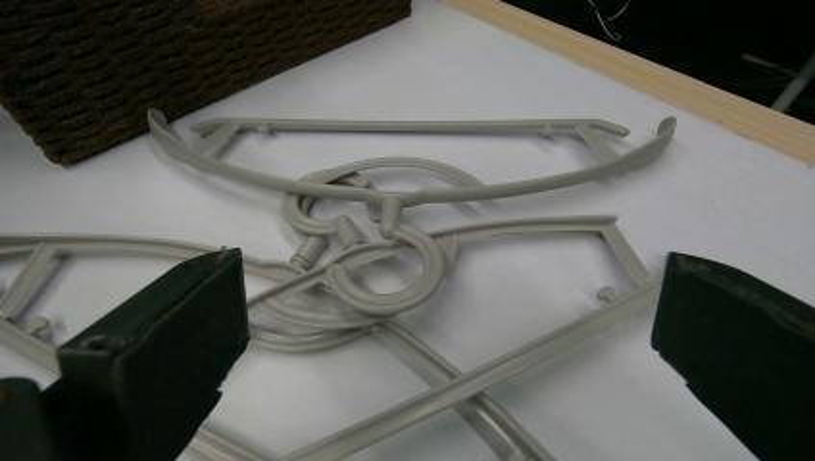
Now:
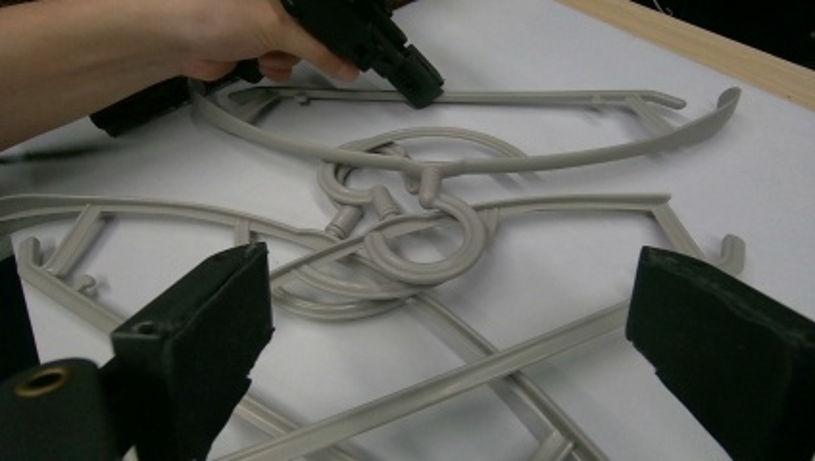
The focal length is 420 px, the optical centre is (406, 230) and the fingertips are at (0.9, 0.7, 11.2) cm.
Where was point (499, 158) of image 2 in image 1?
[457, 187]
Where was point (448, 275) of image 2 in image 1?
[409, 304]
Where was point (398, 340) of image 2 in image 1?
[364, 368]
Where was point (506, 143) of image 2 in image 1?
[464, 172]
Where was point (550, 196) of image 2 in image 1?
[507, 221]
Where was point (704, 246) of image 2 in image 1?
[649, 264]
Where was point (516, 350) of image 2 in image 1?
[480, 372]
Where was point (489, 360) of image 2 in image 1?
[455, 382]
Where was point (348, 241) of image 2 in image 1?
[313, 271]
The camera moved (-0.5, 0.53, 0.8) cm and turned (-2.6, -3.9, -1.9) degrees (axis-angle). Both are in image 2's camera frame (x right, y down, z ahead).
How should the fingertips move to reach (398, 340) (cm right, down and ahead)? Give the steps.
In image 1: (364, 368)
Lens distortion: small
Corrected for the turn = (364, 368) rotated by (2.6, 3.9, 1.9) degrees = (389, 346)
Parallax in x = 389 − 398 = -9 px, too small to triangulate
Depth ≈ 22.3 cm
Right of the camera = (x − centre x) × depth ÷ focal length = (398 − 406) × 22.3 ÷ 420 = -0.4 cm
Down from the camera = (y − centre y) × depth ÷ focal length = (340 − 230) × 22.3 ÷ 420 = 5.8 cm
Offset = (right, down, depth) − fingertips = (-0.4, 5.8, 22.3) − (0.9, 0.7, 11.2) = (-1.3, 5.1, 11.1) cm
Between the fingers? no
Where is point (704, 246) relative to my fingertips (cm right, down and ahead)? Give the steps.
In image 1: (649, 264)
Lens distortion: small
Corrected for the turn = (649, 264) rotated by (2.6, 3.9, 1.9) degrees = (687, 255)
Parallax in x = 687 − 704 = -17 px
Pixels from centre = 687 − 406 = 281 px
Depth = (focal length × move right − pixels from centre × move ahead) ÷ parallax = (420 × (-0.5) − 281 × 0.8) ÷ (-17) = (-210 − 224.8) ÷ (-17) = -434.8 ÷ (-17) = 25.6 cm
Right of the camera ≈ 18.4 cm
Down from the camera ≈ 1.0 cm
Offset = (right, down, depth) − fingertips = (18.4, 1.0, 25.6) − (0.9, 0.7, 11.2) = (17.5, 0.3, 14.4) cm
Between the fingers? no
